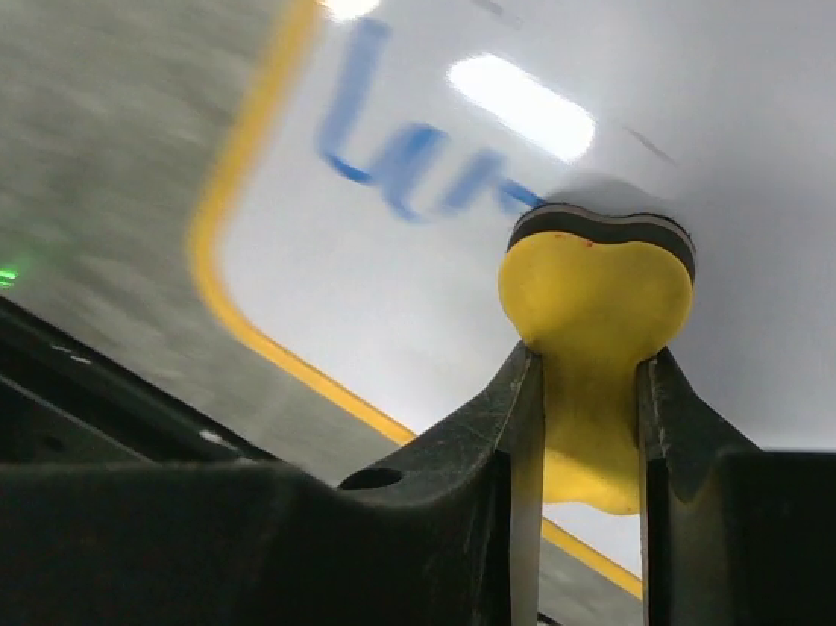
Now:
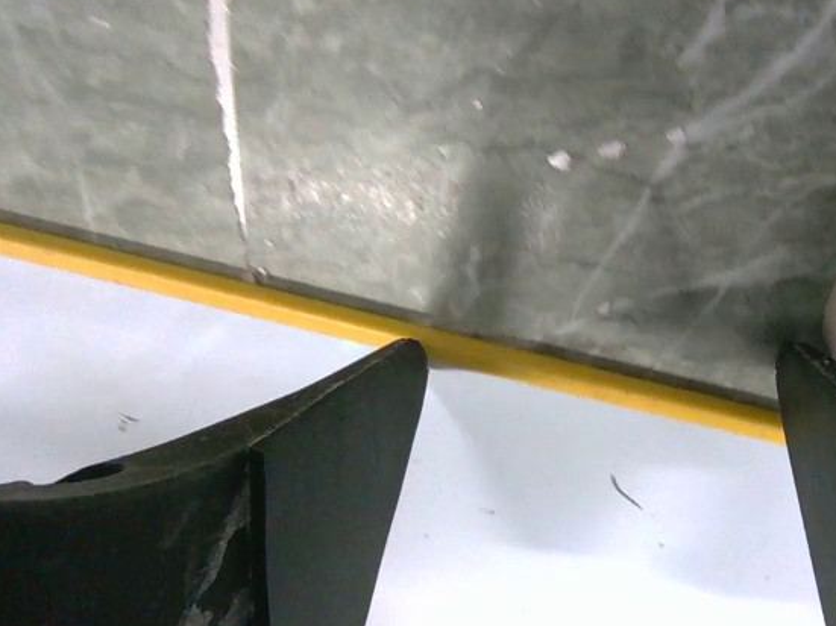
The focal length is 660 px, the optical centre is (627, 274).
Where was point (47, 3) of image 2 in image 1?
out of view
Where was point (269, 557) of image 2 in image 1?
on the gripper
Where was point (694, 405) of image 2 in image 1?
out of view
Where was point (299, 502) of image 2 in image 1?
on the gripper
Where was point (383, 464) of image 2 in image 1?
on the gripper
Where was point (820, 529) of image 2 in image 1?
on the gripper
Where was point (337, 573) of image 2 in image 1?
on the gripper
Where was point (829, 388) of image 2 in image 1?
on the gripper
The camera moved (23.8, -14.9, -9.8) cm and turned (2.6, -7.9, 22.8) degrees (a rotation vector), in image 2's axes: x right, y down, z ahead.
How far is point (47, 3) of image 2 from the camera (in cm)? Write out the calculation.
In image 1: out of view, so can't triangulate
Depth by eye ≈ 12.7 cm
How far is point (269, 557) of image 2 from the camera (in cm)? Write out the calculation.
In image 1: it moves with the camera, so can't triangulate
Depth by eye ≈ 8.4 cm
